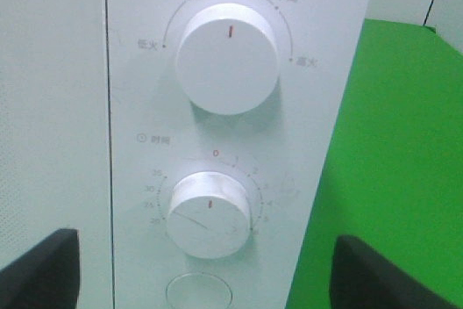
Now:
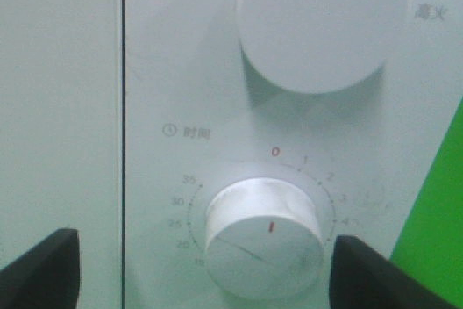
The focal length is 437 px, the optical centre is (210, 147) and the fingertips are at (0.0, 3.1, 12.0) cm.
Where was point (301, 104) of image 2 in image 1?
[229, 120]
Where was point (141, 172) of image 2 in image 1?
[123, 168]
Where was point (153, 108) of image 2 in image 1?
[129, 123]
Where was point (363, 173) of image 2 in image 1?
[278, 168]
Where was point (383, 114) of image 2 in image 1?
[285, 128]
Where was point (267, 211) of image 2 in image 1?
[207, 193]
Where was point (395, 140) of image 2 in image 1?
[296, 146]
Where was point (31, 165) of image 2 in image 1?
[46, 165]
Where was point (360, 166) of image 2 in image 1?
[275, 163]
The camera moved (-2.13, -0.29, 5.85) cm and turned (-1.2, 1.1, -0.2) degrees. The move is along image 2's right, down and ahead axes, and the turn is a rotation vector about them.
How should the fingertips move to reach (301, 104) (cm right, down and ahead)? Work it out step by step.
Same point in image 1: (229, 120)
Lens distortion: small
With the camera's turn undone = (229, 120) rotated by (1.2, -1.1, 0.2) degrees = (221, 111)
Disparity in x = 221 - 301 = -80 px
Pixels from centre = 221 - 210 = 11 px
Depth = (focal length · move right - pixels from centre · move ahead) / disparity = (437 · (-2.13) - 11 · 5.85) / (-80) = (-930.81 - 64.35) / (-80) = -995.16 / (-80) = 12.4 cm
Right of the camera = (x - centre x) · depth / focal length = (301 - 210) · 12.4 / 437 = 2.6 cm
Down from the camera = (y - centre y) · depth / focal length = (104 - 147) · 12.4 / 437 = -1.2 cm
From the fingertips = (right, down, depth) - fingertips = (2.6, -1.2, 12.4) - (0.0, 3.1, 12.0) = (2.6, -4.3, 0.4) cm
If I closed now, would that point be between the fingertips? no
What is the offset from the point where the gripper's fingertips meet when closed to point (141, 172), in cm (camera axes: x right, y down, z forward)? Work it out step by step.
Same point in image 1: (123, 168)
Lens distortion: small
With the camera's turn undone = (123, 168) rotated by (1.2, -1.1, 0.2) degrees = (114, 159)
Disparity in x = 114 - 141 = -27 px
Pixels from centre = 114 - 210 = -96 px
Depth = (focal length · move right - pixels from centre · move ahead) / disparity = (437 · (-2.13) - (-96) · 5.85) / (-27) = (-930.81 - (-561.6)) / (-27) = -369.21 / (-27) = 13.7 cm
Right of the camera = (x - centre x) · depth / focal length = (141 - 210) · 13.7 / 437 = -2.2 cm
Down from the camera = (y - centre y) · depth / focal length = (172 - 147) · 13.7 / 437 = 0.8 cm
From the fingertips = (right, down, depth) - fingertips = (-2.2, 0.8, 13.7) - (0.0, 3.1, 12.0) = (-2.2, -2.3, 1.7) cm
If I closed now, would that point be between the fingertips? no
